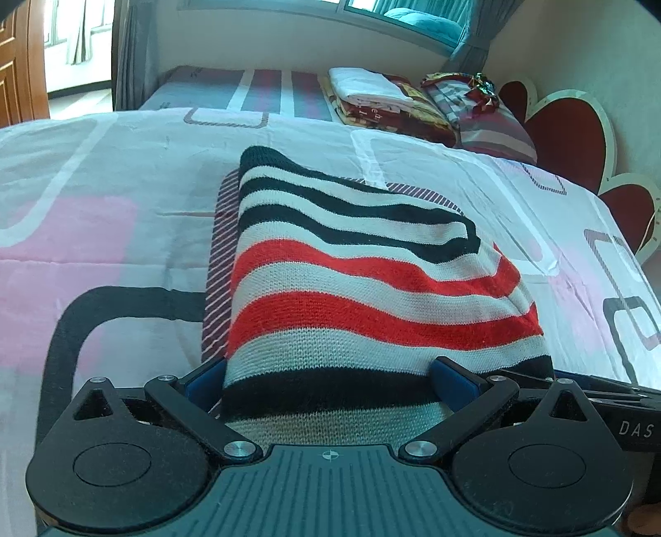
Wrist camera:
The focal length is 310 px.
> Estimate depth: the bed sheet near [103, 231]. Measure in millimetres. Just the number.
181
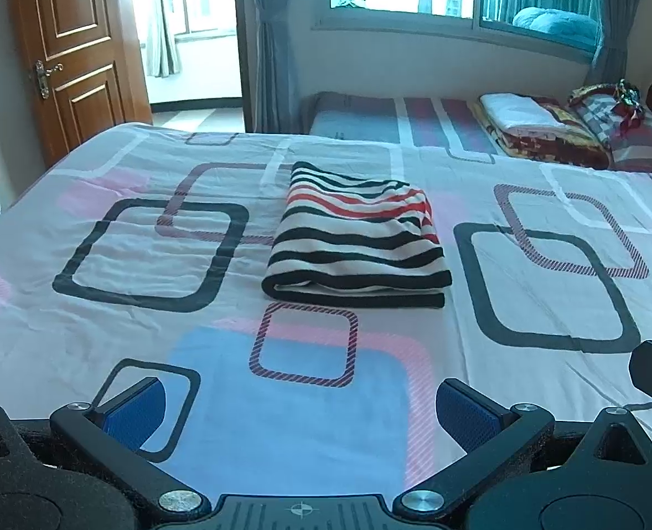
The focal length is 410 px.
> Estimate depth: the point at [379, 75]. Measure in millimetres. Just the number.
2112
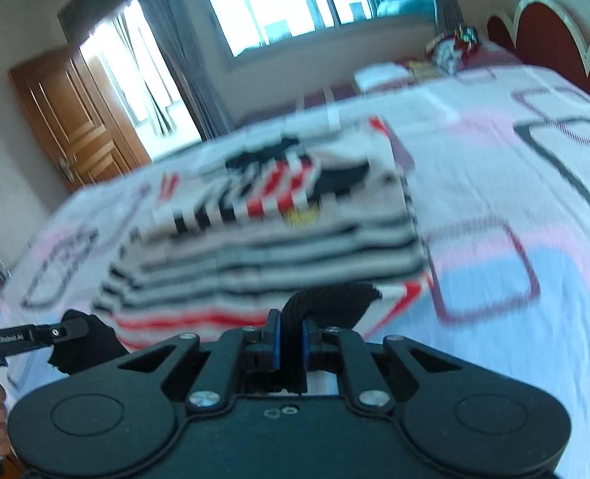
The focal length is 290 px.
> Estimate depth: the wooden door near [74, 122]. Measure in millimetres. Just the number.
1663
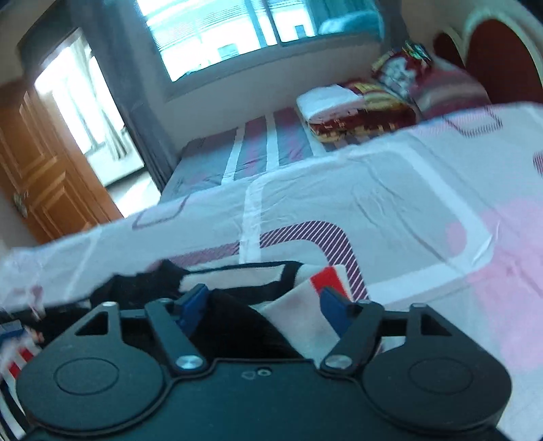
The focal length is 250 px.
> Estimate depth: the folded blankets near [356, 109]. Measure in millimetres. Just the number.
998
